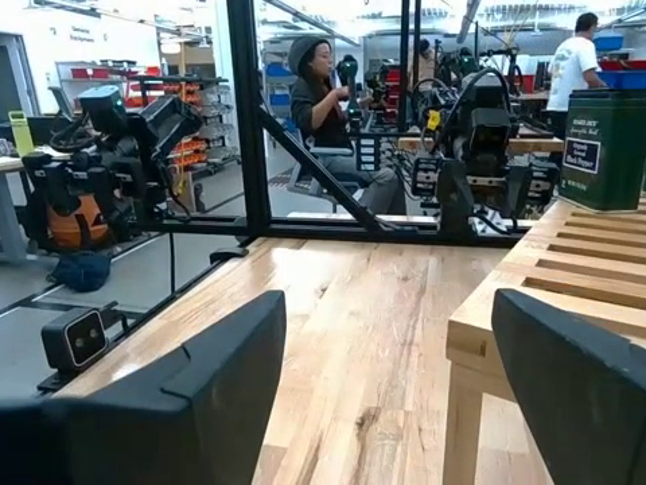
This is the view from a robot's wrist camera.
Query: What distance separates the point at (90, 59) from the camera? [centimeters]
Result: about 471.3 cm
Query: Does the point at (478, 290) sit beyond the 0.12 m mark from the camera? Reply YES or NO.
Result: YES
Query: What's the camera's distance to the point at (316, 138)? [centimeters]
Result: about 263.8 cm
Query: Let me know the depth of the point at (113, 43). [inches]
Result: about 187.7 in
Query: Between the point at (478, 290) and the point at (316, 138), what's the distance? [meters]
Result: about 2.542 m
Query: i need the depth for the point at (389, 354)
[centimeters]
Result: about 43.6 cm
